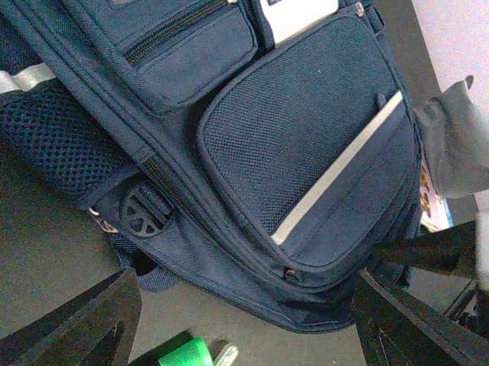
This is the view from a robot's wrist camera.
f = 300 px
Along the horizontal axis of the image, is the bag near column 267, row 165 left or right of the grey reflective strip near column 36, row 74? -> right
Compared to the bag near column 267, row 165, is the grey reflective strip down or up on screen? -> up
Would the gripper's fingertips pass the bag near column 267, row 165 on a forward move of 50 millimetres? -> no
